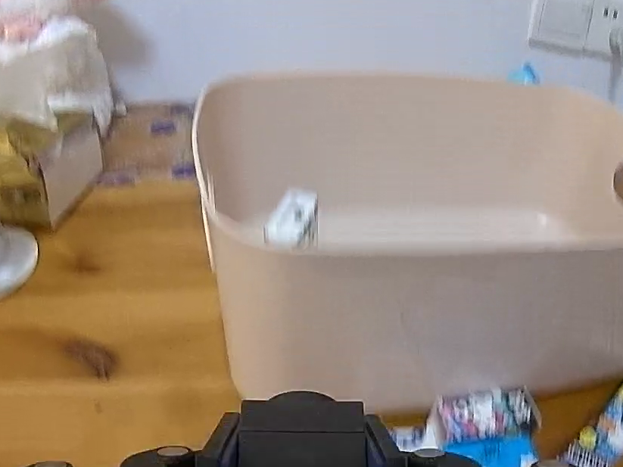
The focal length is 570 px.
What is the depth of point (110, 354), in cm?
31.1
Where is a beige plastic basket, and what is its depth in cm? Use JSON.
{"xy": [454, 321], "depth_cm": 23.0}
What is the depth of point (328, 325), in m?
0.224
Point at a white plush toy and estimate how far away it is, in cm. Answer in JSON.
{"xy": [38, 18], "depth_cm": 42.7}
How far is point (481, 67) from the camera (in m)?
0.642
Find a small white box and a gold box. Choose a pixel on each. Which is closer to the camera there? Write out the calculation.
Small white box: pixel (293, 219), depth: about 30.9 cm
Gold box: pixel (23, 169), depth: about 37.4 cm
Compare the depths: 30.9 < 37.4
Closer: small white box
